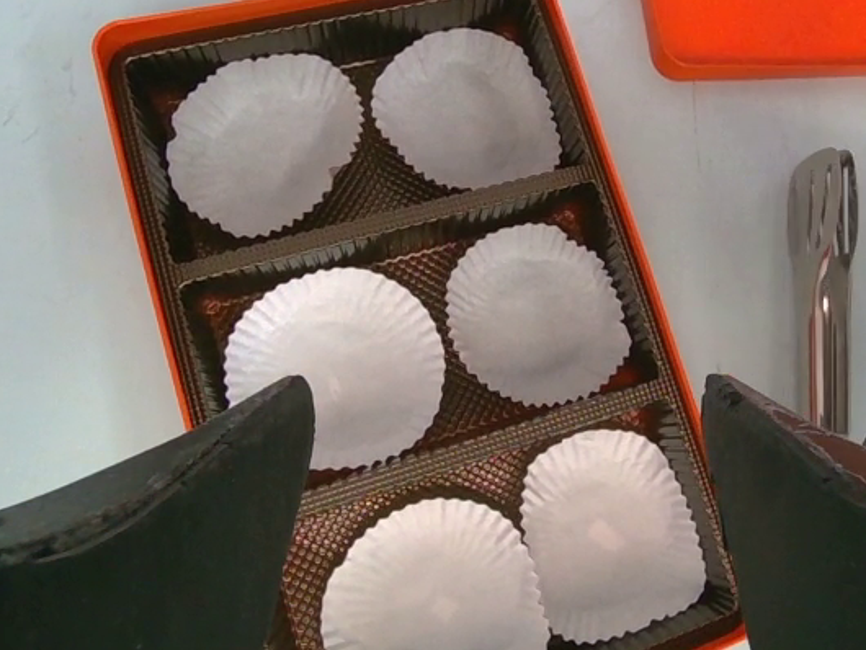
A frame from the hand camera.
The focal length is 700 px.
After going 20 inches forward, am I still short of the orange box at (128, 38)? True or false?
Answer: False
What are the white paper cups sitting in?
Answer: They are sitting in the compartments of a brown tray inside an orange box.
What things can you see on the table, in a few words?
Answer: Orange box, paper cups, metal tongs, orange lid or tray.
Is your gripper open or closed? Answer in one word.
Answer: Open
